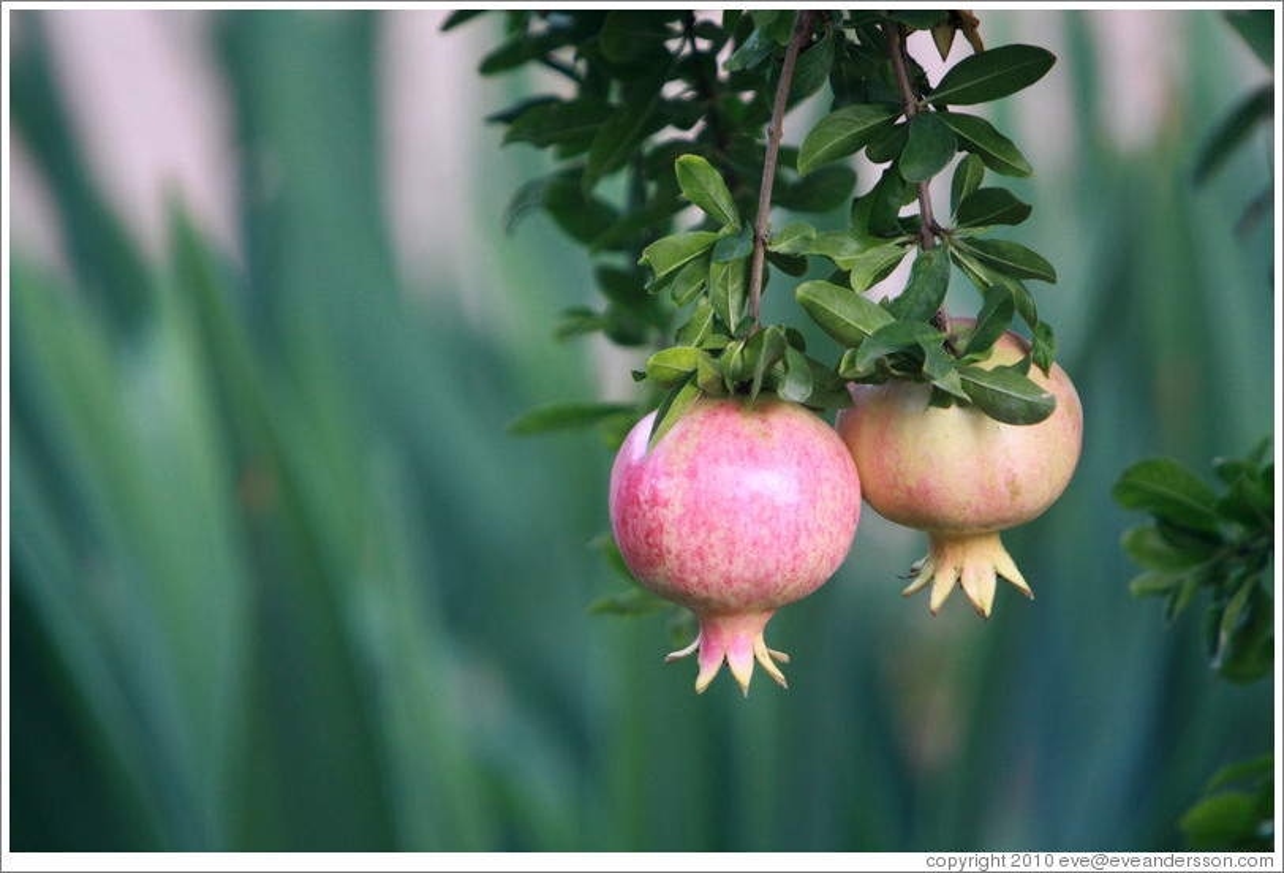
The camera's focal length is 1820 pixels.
<question>Could a parallel gripper set to 3.4 cm close around the pink pomegranate at (x=734, y=521)?
Options: No | Yes</question>
<answer>No</answer>
<question>What is the distance between the tree branch at (x=924, y=187) and the pink pomegranate at (x=734, y=521), measured point to point?
Options: 18 cm | 12 cm | 8 cm | 5 cm</question>
<answer>12 cm</answer>
